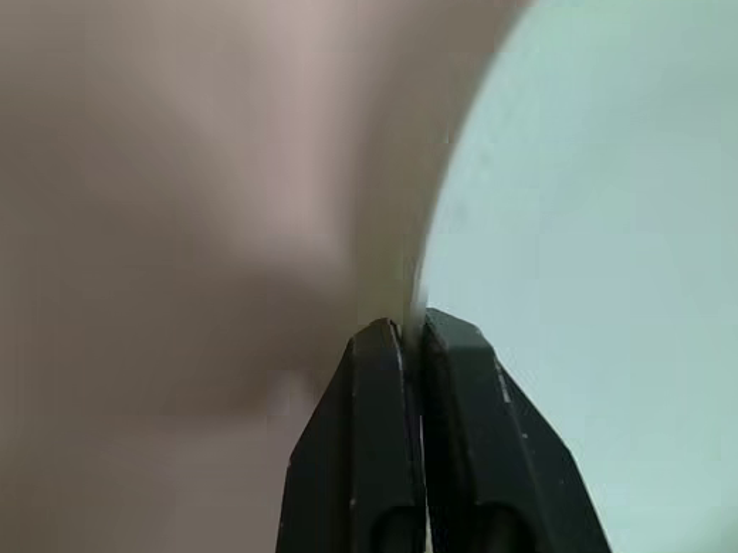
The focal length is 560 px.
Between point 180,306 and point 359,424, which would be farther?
point 180,306

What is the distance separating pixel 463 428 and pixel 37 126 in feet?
0.249

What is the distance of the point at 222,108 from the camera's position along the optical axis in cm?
10.4

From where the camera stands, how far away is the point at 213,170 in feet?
0.331

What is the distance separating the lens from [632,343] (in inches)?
4.95

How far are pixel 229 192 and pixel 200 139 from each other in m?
0.010

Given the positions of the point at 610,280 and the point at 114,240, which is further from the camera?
the point at 610,280

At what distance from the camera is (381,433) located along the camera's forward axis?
65 mm

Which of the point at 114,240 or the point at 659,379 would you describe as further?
the point at 659,379

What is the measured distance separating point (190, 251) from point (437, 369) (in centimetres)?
4.8

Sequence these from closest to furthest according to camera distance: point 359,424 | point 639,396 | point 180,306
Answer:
point 359,424
point 180,306
point 639,396

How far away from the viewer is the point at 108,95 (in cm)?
9.1

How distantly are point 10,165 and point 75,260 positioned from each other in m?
0.016

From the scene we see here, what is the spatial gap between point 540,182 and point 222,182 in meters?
0.061

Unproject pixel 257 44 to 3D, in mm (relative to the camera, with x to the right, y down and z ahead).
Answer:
(-22, -45, 109)

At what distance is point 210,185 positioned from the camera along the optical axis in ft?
0.329

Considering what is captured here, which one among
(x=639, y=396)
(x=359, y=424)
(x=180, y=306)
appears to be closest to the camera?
(x=359, y=424)

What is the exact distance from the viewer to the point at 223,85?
10.4 cm

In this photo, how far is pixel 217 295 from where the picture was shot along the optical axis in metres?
0.098

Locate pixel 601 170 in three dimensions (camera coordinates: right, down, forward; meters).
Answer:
(0.048, -0.022, 0.119)

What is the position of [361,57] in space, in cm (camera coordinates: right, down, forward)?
(-0.2, -4.6, 12.0)

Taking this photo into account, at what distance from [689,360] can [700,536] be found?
0.048 meters

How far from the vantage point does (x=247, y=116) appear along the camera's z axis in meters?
0.107
